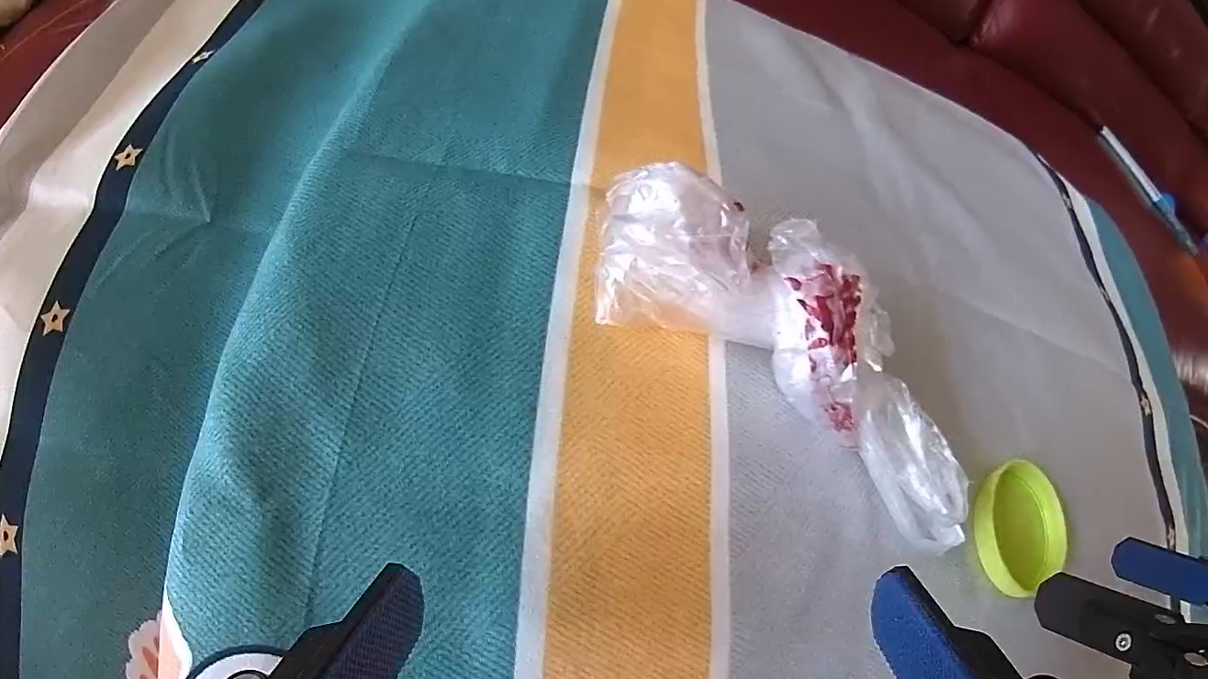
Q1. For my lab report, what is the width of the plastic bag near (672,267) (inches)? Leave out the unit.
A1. 1.7

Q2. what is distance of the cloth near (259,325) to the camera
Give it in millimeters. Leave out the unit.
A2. 139

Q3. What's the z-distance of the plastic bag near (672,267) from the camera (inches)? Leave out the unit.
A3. 6.0

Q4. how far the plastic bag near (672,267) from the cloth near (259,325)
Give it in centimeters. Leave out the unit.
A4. 12.4

